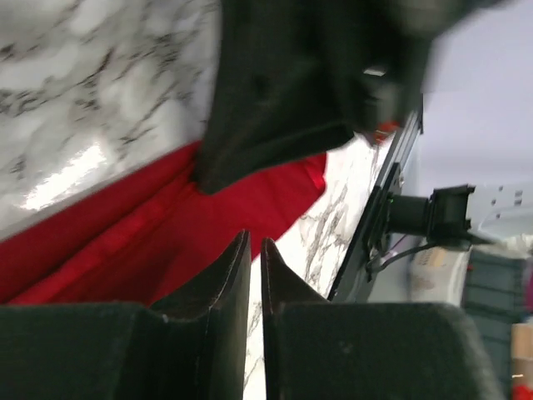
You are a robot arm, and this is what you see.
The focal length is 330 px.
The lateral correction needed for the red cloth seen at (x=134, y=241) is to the left.
